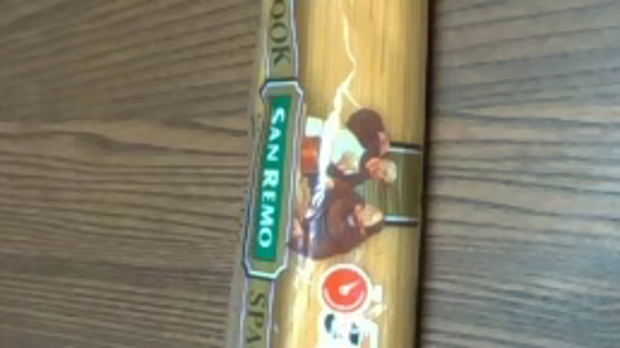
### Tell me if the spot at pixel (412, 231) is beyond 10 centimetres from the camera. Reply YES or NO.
YES.

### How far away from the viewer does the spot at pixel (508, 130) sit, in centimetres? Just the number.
31.1

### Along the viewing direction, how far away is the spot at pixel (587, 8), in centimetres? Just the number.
29.8

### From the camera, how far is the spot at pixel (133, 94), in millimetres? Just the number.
412

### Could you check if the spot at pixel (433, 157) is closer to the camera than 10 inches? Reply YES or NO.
NO.

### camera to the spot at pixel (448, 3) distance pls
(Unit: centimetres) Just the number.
32.7

